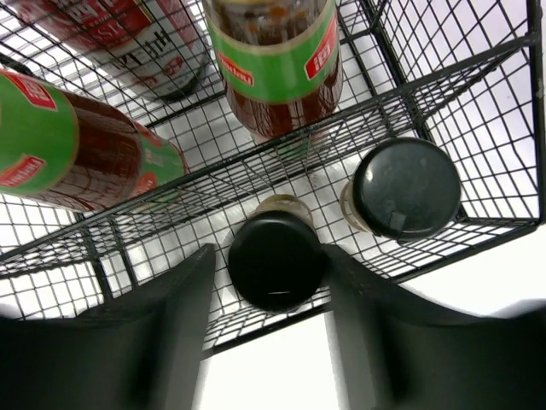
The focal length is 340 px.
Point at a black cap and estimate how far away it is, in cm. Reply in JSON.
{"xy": [406, 183], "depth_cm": 12.9}
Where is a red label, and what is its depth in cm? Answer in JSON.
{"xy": [29, 166], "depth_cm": 10.3}
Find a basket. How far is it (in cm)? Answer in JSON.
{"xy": [442, 72], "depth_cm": 11.6}
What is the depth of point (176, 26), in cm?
16.8
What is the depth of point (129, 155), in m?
0.15
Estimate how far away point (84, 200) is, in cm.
13.9
